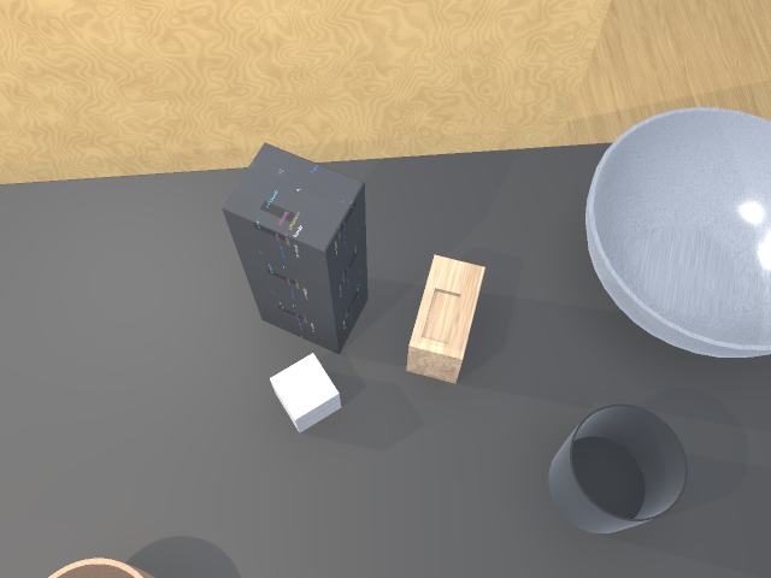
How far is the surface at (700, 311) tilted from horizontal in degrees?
4

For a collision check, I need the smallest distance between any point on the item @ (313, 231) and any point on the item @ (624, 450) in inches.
6.1

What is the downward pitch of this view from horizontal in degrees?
65

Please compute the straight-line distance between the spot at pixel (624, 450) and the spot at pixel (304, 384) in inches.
8.3

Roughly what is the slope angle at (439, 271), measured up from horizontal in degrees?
0

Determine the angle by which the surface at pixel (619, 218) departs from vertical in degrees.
46

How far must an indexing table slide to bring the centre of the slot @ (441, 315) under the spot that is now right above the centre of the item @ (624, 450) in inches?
5.5

